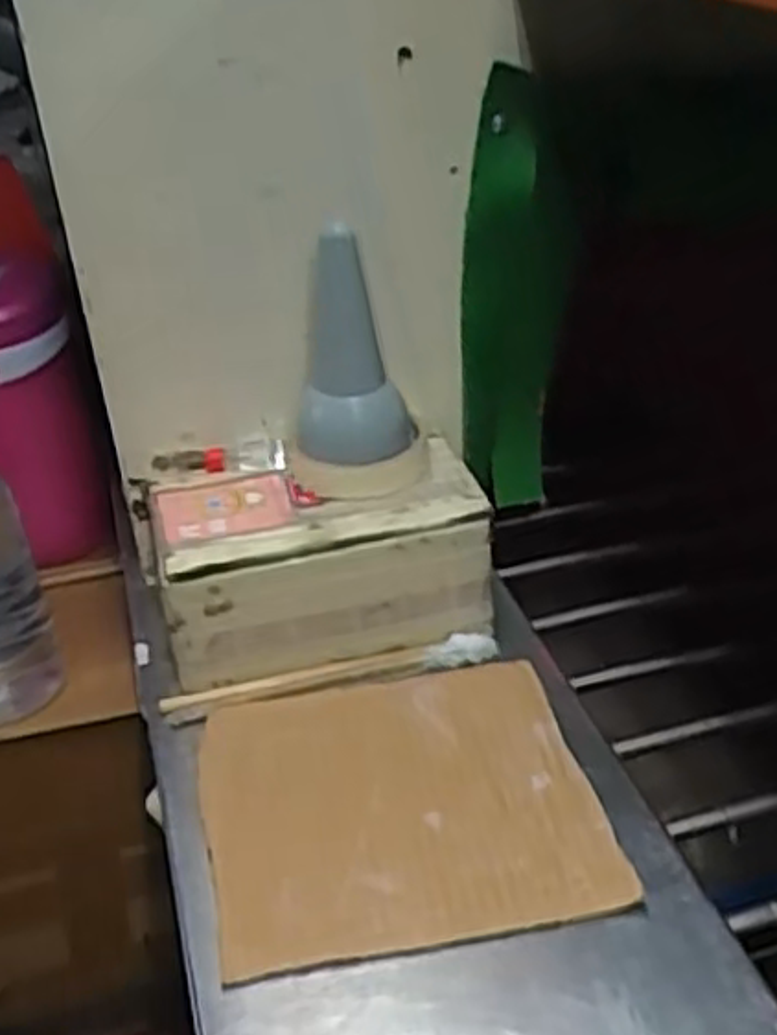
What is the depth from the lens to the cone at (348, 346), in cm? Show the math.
Edge pixels: (320, 235), (392, 459)
True span parallel to the image plane: about 13.2 cm
Span in pixels = sqrt((392 - 320)^2 + (459 - 235)^2) = 235 px
Focal length: about 1120 px
Distance from the camera = focal length * true span / span in pixels = 1120 * 13.2 / 235 = 62.9 cm
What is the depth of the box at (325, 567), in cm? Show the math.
Edge pixels: (160, 599), (490, 527)
True span parallel to the image plane: about 20.3 cm
Span in pixels = sqrt((490 - 160)^2 + (599 - 527)^2) = 338 px
Distance from the camera = focal length * true span / span in pixels = 1120 * 20.3 / 338 = 67.3 cm
